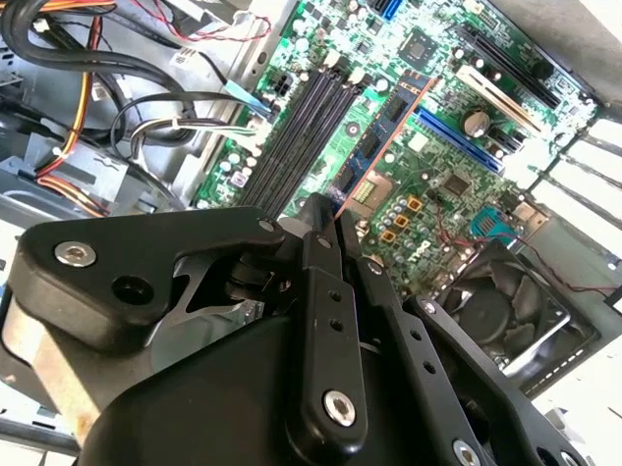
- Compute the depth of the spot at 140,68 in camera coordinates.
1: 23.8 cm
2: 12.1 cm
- 1
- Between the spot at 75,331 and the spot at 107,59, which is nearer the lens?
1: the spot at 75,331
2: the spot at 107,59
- 1
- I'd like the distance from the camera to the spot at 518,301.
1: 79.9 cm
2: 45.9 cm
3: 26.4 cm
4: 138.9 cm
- 3
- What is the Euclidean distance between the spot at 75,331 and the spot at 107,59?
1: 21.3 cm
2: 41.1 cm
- 1
